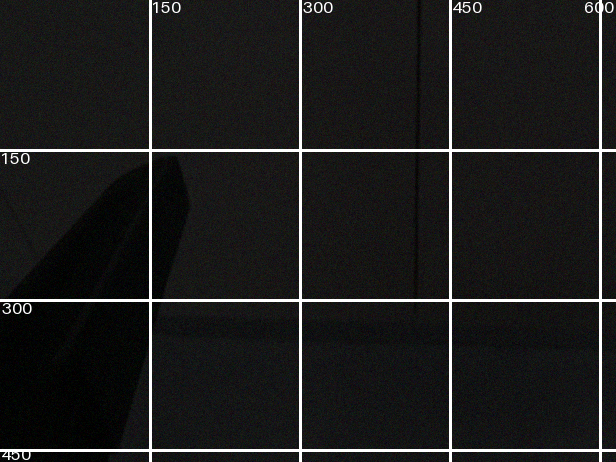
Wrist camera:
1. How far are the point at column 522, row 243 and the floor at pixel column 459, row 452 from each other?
Between the point at column 522, row 243 and the floor at pixel column 459, row 452, the distance is 26.1 cm.
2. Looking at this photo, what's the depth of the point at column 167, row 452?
Seen from the camera, the point at column 167, row 452 lies at a depth of 81.1 cm.
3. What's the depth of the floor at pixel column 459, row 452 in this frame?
The estimated depth of the floor at pixel column 459, row 452 from the camera is 76.7 cm.
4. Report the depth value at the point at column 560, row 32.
The camera is separated from the point at column 560, row 32 by 50.1 cm.
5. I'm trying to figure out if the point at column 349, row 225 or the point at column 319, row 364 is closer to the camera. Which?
In the depth comparison of the point at column 349, row 225 and the point at column 319, row 364, the closer one is the point at column 349, row 225.
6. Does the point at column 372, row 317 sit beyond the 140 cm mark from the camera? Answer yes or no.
no
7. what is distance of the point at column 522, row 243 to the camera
The point at column 522, row 243 sits 66.4 cm from the camera.
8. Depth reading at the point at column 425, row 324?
Relative to the camera, the point at column 425, row 324 sits at a depth of 77.3 cm.
